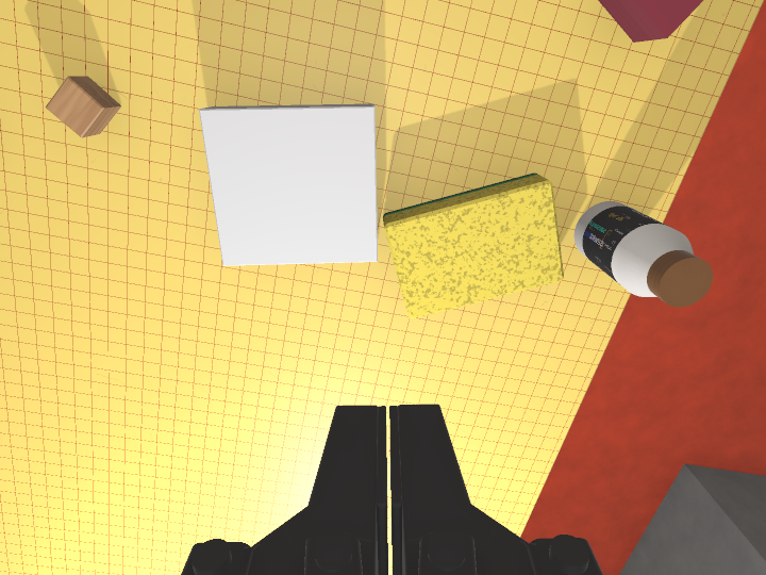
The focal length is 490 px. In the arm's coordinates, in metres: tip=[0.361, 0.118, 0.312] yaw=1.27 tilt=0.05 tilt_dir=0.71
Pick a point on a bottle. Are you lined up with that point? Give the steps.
Bottle: pixel (643, 253)
Going straight down, the gripper lands at: (370, 188)
Gap right in the picture ≈ 0.159 m
Gap up in the picture ≈ -0.032 m
Picture right, in the arm's axes = (cos(yaw), sin(yaw)) = (cos(1.27), sin(1.27)) = (0.296, 0.955)
Picture up, in the arm's axes = (-sin(yaw), cos(yaw)) = (-0.955, 0.296)
Move = gap right · picture right + gap up · picture up = 0.159 · (0.296, 0.955) + (-0.032) · (-0.955, 0.296) = (0.078, 0.142) m
New position = tip + move = (0.361, 0.118) + (0.078, 0.142) = (0.439, 0.260) m
Length of the move = √(0.078² + 0.142²) = 0.162 m
Lined up (within 0.02 m)? 0.162 ≥ 0.02, so no
